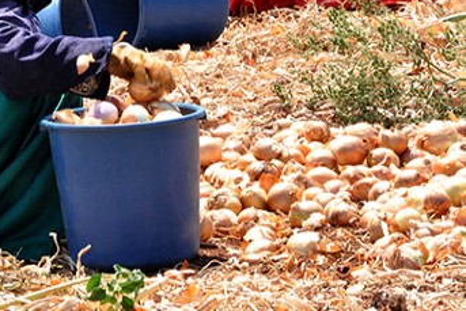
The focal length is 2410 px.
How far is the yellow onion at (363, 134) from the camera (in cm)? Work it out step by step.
Edge pixels: (344, 127), (376, 145)
Actual span ~ 10.6 cm
Span in pixels = sqrt((376 - 344)**2 + (145 - 127)**2) = 37 px
Depth = focal length * actual span / span in pixels = 2410 * 10.6 / 37 = 690.4 cm
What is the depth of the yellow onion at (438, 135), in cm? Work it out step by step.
Edge pixels: (417, 137), (459, 137)
Actual span ~ 12.0 cm
Span in pixels = 459 - 417 = 42 px
Depth = focal length * actual span / span in pixels = 2410 * 12.0 / 42 = 688.6 cm
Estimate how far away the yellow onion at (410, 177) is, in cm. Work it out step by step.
Edge pixels: (393, 181), (426, 178)
Actual span ~ 8.8 cm
Span in pixels = sqrt((426 - 393)**2 + (181 - 178)**2) = 33 px
Depth = focal length * actual span / span in pixels = 2410 * 8.8 / 33 = 642.7 cm
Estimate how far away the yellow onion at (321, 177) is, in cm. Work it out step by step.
Edge pixels: (306, 176), (338, 176)
Actual span ~ 8.7 cm
Span in pixels = 338 - 306 = 32 px
Depth = focal length * actual span / span in pixels = 2410 * 8.7 / 32 = 655.2 cm
